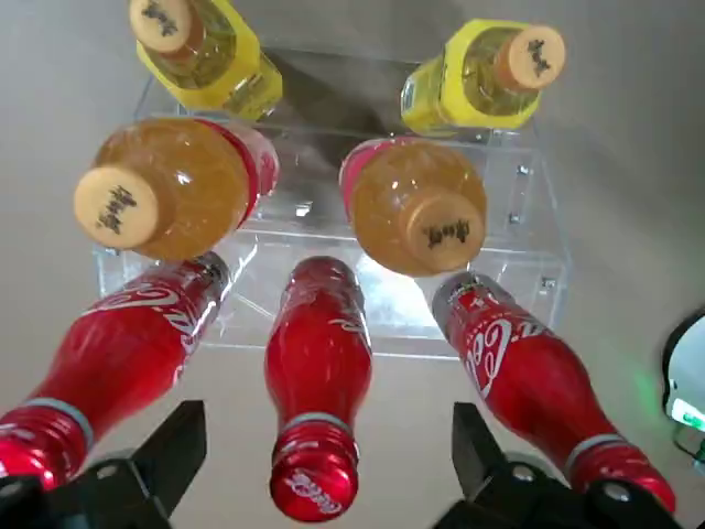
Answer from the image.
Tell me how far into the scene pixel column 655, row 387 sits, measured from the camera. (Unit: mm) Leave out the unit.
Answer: 530
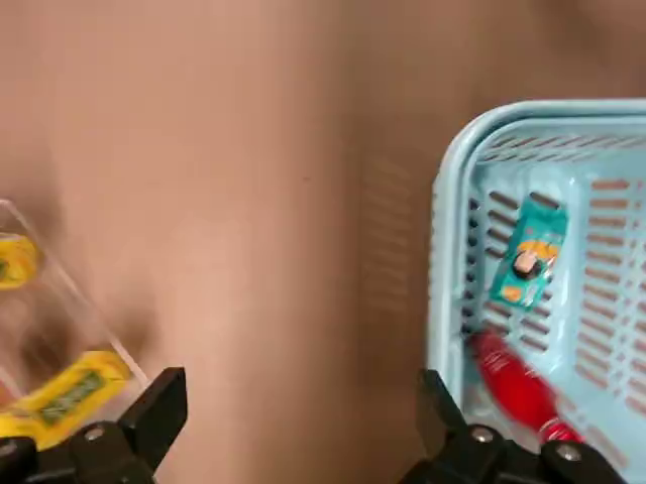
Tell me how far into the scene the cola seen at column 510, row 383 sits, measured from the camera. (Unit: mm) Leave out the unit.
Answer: 384
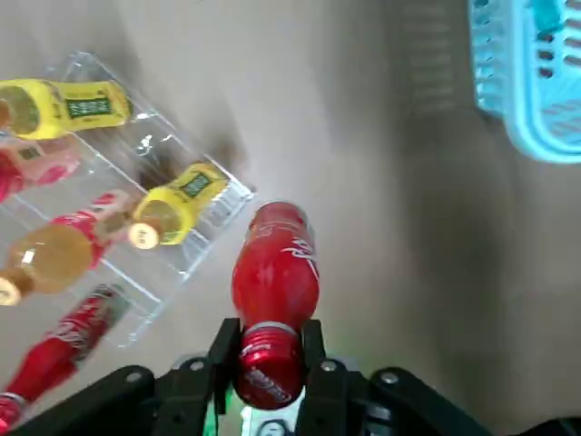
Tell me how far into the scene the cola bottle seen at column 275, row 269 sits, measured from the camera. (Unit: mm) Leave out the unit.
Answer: 185
